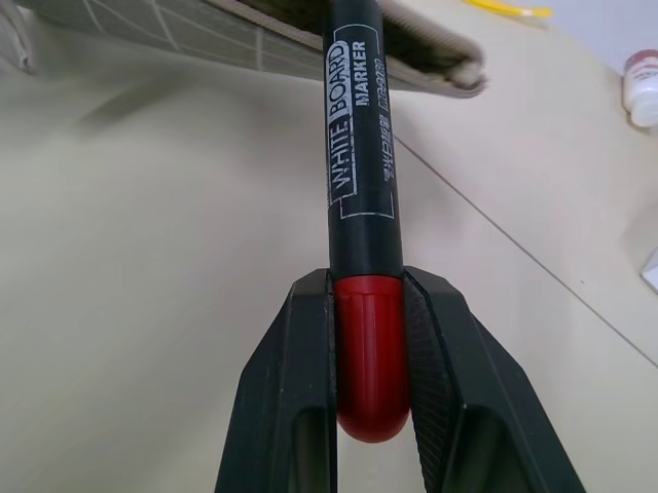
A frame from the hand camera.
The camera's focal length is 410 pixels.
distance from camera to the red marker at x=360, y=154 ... 10 cm
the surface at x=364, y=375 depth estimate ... 8 cm
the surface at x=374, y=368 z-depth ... 8 cm
